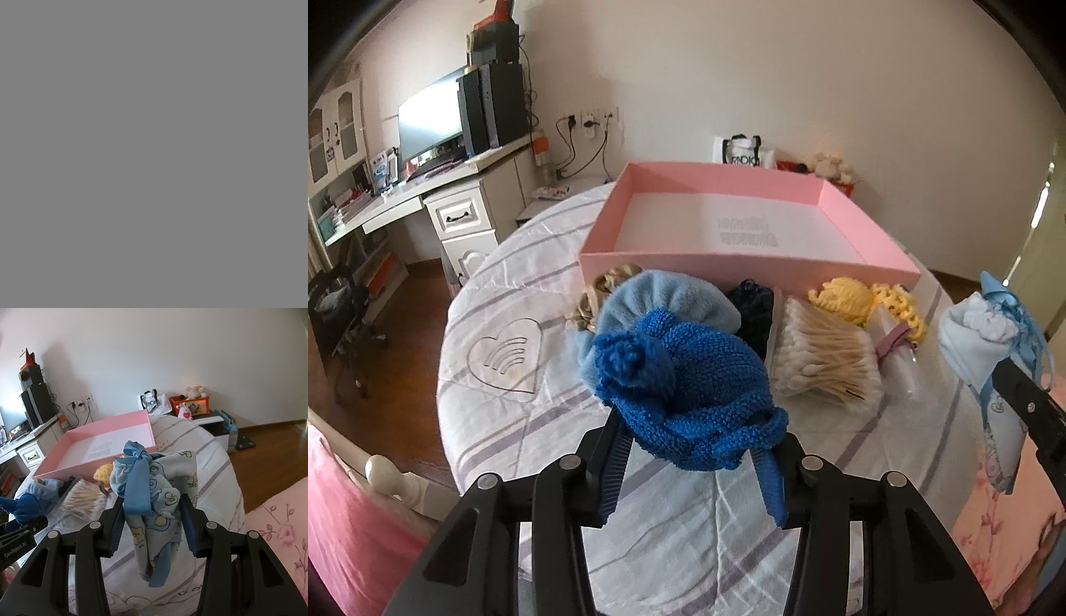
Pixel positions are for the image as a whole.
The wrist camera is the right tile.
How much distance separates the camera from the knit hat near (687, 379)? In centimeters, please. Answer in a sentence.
Looking through the camera, the knit hat near (687, 379) is about 9.5 centimeters away.
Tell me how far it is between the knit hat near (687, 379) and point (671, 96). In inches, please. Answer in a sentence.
The estimated distance from point (671, 96) to the knit hat near (687, 379) is 67.5 inches.
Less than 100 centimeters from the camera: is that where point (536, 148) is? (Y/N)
N
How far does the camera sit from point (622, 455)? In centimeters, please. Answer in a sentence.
In camera coordinates, point (622, 455) has a depth of 9.4 centimeters.
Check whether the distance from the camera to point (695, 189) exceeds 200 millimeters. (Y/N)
Y
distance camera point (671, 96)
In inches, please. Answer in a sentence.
Along the camera's viewing axis, point (671, 96) is 49.4 inches out.
